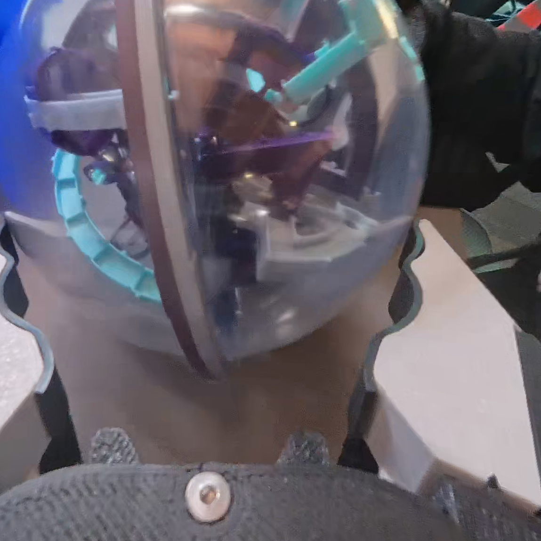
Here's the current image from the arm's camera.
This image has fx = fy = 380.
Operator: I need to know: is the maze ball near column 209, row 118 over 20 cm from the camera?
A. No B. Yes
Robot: A
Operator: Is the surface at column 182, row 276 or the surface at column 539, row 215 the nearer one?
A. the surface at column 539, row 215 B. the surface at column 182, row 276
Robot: B
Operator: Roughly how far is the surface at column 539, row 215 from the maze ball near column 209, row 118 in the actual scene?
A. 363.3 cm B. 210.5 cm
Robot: B
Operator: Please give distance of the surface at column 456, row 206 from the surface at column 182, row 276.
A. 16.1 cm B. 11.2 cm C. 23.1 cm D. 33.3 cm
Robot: D
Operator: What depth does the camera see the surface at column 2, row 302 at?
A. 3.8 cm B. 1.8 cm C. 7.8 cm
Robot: C
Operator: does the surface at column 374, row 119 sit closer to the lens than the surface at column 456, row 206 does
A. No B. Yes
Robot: B
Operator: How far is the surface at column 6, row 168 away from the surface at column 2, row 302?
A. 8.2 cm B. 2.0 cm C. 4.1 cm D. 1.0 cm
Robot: C
